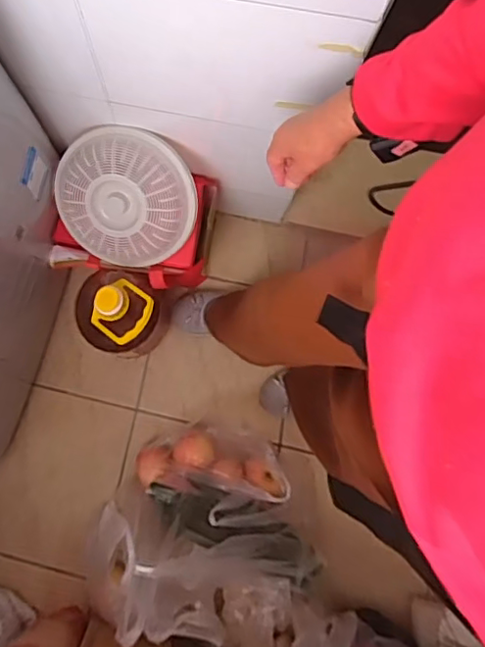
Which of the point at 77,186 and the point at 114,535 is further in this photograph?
the point at 114,535

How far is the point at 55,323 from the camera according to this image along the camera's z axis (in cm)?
122.0

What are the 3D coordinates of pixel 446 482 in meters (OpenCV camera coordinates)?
(0.084, 0.059, 0.281)

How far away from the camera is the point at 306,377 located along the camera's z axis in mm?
1114

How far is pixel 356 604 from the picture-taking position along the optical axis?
118.4 cm

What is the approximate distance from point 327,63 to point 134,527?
31.85 inches

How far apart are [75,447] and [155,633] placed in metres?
0.351

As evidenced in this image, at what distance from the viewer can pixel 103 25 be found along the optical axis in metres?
0.586

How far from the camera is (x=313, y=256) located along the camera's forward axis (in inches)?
49.46

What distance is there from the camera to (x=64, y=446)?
123.0 cm

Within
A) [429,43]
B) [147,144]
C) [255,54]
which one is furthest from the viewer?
[147,144]

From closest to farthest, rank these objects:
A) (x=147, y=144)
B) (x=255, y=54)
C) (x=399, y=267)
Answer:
(x=399, y=267)
(x=255, y=54)
(x=147, y=144)

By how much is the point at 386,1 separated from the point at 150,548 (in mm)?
874

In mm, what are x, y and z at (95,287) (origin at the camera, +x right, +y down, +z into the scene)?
(-264, -75, 969)

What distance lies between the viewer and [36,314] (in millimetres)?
1163

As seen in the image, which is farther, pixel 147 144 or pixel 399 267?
pixel 147 144

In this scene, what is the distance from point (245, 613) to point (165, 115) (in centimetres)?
78.8

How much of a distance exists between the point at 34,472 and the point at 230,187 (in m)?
0.708

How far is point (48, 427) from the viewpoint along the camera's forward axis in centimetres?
122.6

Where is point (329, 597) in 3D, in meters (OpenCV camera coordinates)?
(0.135, 0.430, 1.177)

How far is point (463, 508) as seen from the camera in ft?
0.892

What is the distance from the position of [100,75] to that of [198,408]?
2.394ft
